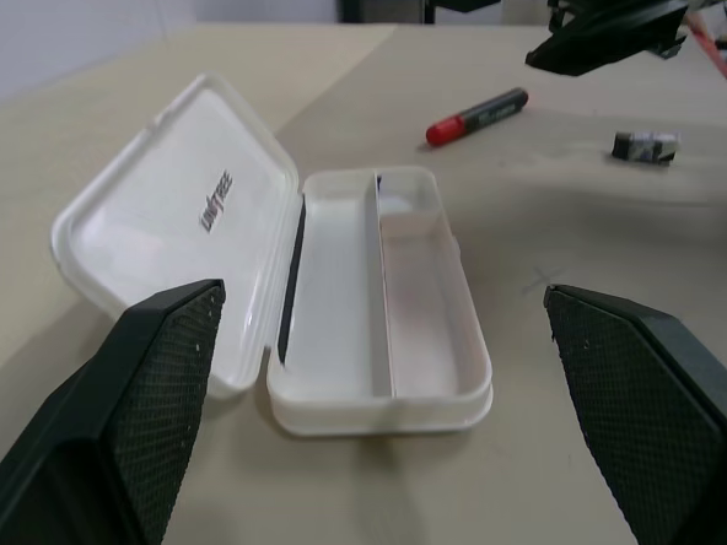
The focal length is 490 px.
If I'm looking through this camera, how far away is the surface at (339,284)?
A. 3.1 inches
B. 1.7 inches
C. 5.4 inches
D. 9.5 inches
D
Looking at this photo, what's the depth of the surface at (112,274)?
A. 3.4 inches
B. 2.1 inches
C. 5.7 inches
C
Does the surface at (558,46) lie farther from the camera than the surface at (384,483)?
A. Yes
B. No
A
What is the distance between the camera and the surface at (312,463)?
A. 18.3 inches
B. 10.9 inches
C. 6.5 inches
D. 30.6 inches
C
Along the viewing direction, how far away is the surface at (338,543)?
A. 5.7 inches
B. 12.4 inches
A
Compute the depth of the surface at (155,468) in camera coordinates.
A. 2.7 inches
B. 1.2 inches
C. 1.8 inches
A
